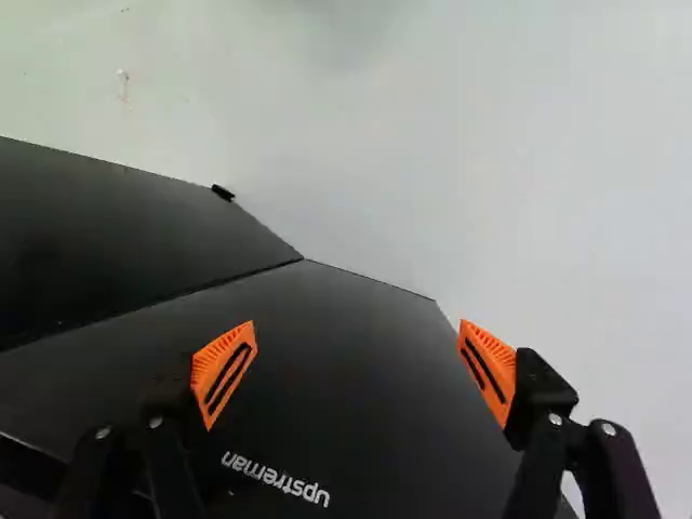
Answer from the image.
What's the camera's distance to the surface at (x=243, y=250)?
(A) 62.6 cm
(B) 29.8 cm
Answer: (A)
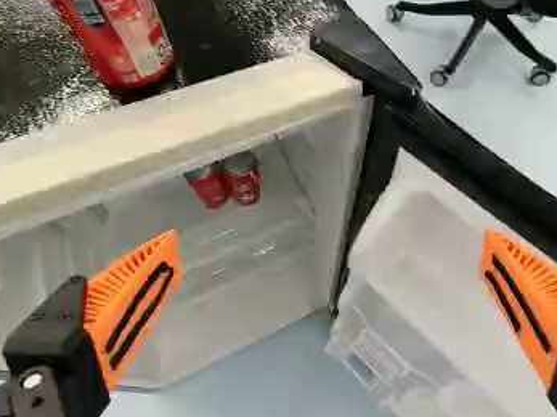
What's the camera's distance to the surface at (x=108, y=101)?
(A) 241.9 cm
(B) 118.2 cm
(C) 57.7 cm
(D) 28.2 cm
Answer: (D)
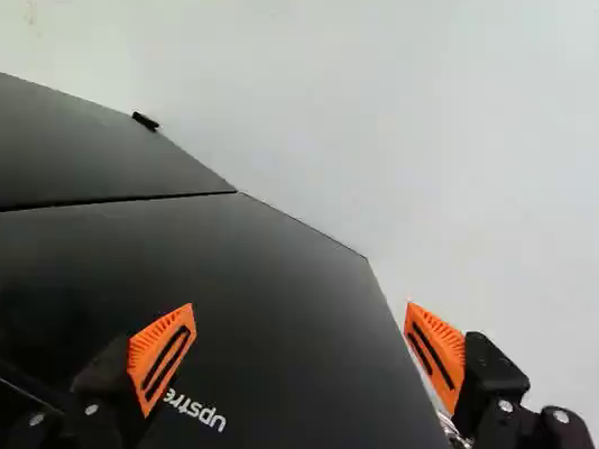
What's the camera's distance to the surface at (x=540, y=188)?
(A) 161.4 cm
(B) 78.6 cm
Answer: (B)
